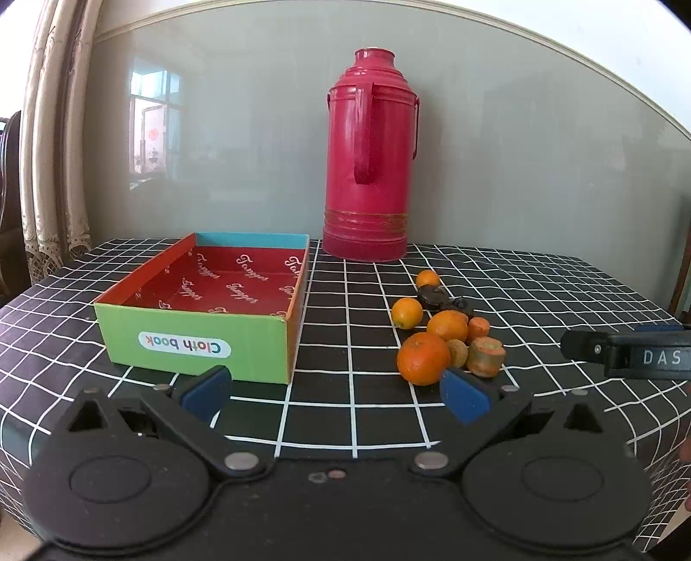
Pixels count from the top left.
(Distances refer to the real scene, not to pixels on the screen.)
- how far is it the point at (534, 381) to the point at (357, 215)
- 360 millimetres.
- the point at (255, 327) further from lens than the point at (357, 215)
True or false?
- False.
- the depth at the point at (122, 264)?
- 466 millimetres.
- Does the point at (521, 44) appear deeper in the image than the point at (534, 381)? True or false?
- True.
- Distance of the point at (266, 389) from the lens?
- 232 millimetres.
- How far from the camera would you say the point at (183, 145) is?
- 585 millimetres.
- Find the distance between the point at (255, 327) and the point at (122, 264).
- 410 millimetres.
